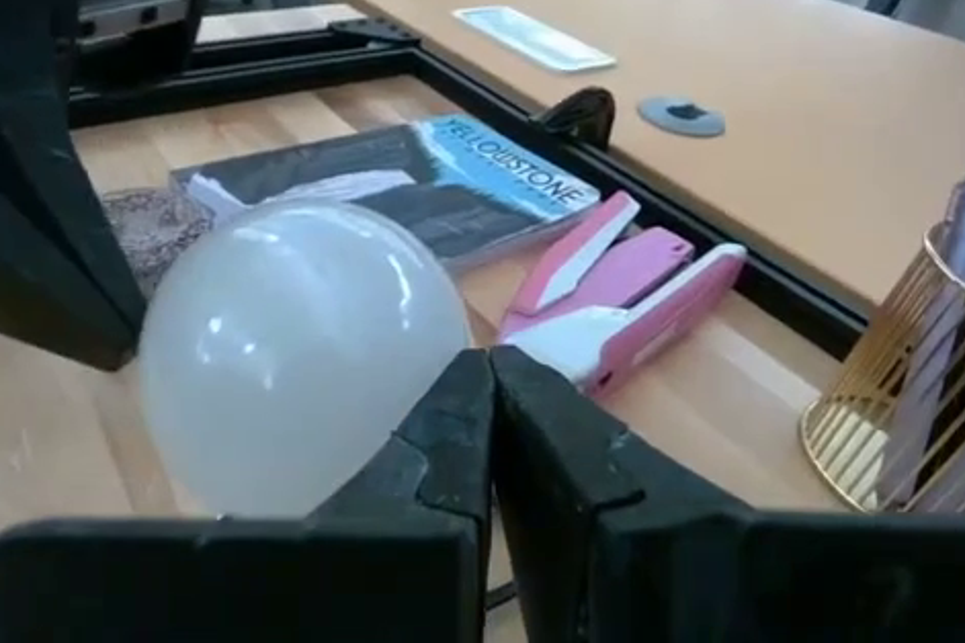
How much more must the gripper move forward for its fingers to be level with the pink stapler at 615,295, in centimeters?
About 18.2cm.
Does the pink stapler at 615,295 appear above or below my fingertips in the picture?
Above.
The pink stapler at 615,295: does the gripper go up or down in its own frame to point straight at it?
Down.
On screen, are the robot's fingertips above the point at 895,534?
Yes.
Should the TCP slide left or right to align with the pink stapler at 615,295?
Right.
